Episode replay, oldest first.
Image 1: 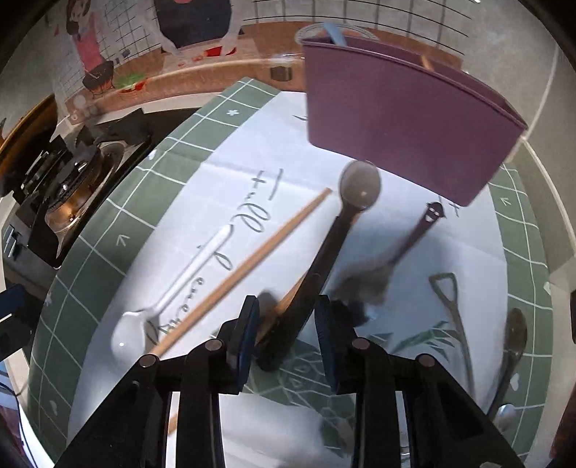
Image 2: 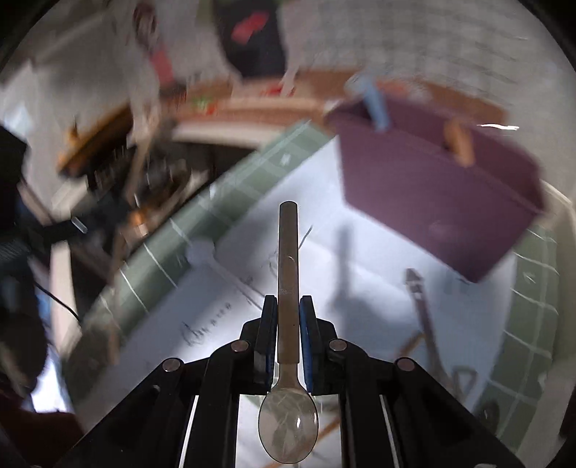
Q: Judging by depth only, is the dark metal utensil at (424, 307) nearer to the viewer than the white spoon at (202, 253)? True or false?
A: true
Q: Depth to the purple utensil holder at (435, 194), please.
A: Approximately 0.135 m.
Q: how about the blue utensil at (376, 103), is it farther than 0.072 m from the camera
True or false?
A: true
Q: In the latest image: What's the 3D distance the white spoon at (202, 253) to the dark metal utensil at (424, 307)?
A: approx 0.229 m
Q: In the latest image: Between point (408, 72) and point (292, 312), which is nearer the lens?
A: The nearer one is point (292, 312).
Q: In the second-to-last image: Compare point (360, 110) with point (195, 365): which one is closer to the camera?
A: That's point (195, 365).
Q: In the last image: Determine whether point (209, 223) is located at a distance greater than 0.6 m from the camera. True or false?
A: false
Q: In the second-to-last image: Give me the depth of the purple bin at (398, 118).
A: Approximately 0.139 m.
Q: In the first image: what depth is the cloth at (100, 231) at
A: 0.153 m or so.
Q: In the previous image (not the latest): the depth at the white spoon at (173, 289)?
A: It's 0.135 m away.
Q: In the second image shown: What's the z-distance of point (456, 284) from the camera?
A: 0.156 m, roughly.
